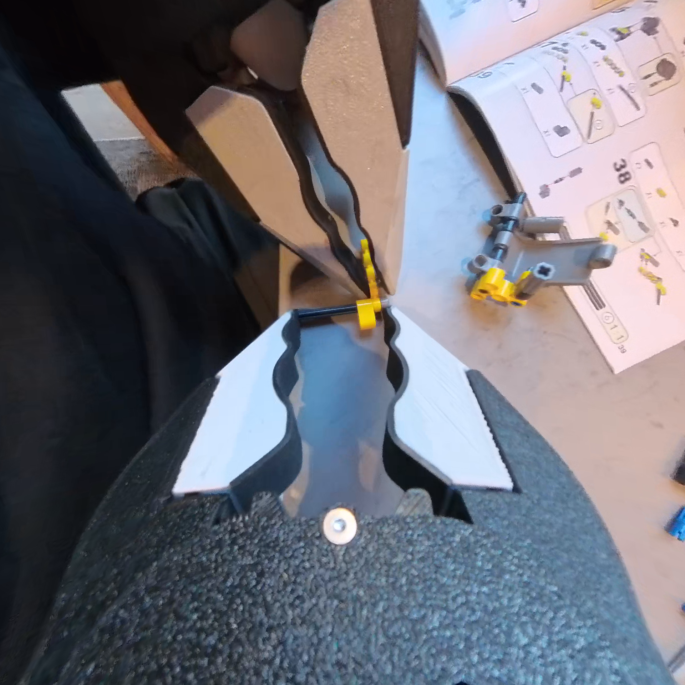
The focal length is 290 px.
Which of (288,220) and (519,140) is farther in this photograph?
(519,140)

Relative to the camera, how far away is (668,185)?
15.3cm

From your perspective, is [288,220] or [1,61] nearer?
[288,220]

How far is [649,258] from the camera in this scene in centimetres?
15.2

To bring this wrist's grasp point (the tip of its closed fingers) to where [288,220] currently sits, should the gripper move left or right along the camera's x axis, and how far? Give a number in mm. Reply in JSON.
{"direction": "left", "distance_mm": 21}

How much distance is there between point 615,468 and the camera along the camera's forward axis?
143mm

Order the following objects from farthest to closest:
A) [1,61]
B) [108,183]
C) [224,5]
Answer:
[108,183]
[1,61]
[224,5]

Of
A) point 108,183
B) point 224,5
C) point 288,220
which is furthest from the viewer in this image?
point 108,183

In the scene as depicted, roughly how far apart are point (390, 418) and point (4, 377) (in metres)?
0.15

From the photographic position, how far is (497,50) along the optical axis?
0.16m

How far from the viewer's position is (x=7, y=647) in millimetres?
110

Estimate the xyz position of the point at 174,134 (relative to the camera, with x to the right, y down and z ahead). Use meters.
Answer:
(-0.059, -0.073, 0.100)

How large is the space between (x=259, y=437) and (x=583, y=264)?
0.16 m

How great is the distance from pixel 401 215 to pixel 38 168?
0.533 feet

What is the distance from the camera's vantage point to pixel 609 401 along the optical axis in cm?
14.6

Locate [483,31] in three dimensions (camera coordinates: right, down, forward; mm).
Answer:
(77, -170, 157)

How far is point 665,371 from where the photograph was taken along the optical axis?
0.482 feet

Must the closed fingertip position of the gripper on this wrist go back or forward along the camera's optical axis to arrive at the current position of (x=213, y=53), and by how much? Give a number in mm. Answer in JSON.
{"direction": "back", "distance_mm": 67}

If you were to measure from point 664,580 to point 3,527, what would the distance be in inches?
11.24

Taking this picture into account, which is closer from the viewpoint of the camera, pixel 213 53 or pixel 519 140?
pixel 213 53

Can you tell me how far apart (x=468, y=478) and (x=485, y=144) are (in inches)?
7.15

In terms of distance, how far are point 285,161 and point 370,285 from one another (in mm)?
67

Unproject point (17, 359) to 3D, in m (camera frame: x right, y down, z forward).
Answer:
(-0.123, 0.006, 0.109)

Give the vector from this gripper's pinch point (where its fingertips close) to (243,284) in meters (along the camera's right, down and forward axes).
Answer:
(-0.091, -0.039, 0.112)

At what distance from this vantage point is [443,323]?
0.15 m

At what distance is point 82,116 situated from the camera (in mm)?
950

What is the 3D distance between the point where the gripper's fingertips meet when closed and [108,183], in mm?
240
